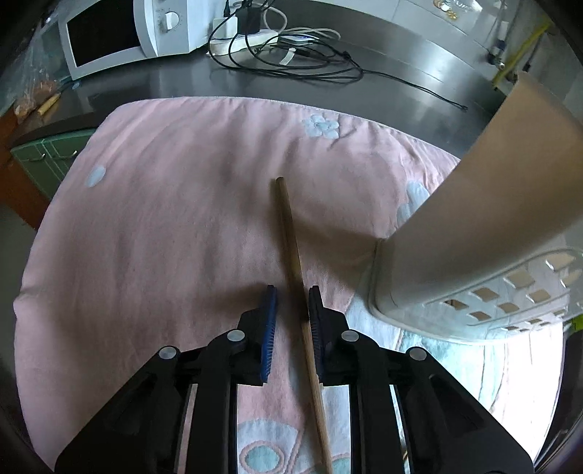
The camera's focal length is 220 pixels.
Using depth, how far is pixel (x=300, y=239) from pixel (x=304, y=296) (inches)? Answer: 1.5 inches
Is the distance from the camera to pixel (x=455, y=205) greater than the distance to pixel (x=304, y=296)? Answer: No
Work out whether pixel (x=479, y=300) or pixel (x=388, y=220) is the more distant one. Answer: Pixel (x=388, y=220)
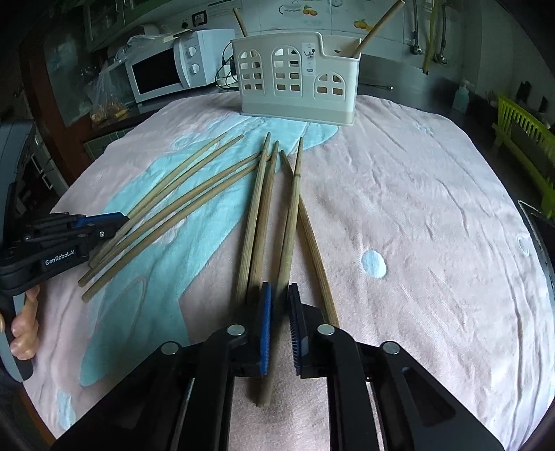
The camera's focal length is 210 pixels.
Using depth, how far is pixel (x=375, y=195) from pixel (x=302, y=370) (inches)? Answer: 6.4 inches
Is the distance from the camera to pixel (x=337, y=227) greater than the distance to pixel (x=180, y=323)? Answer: Yes
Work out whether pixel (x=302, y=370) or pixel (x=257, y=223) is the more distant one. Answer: Pixel (x=257, y=223)
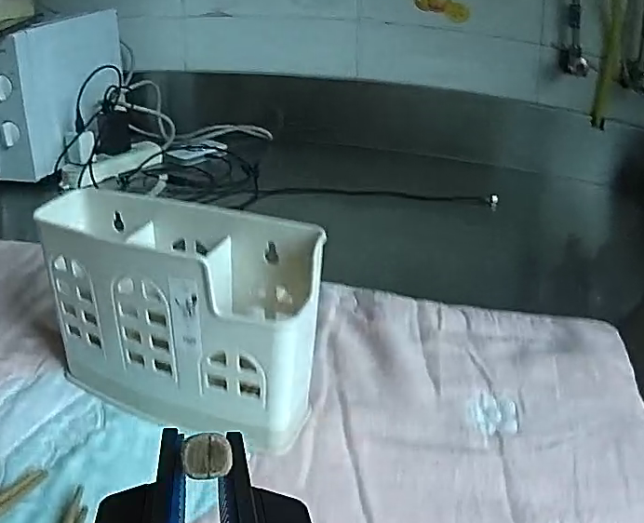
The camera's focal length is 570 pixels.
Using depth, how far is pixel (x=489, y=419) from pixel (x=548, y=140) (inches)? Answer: 28.2 inches
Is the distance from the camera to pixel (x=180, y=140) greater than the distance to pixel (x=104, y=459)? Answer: Yes
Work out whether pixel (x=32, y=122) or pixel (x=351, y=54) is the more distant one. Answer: Pixel (x=351, y=54)
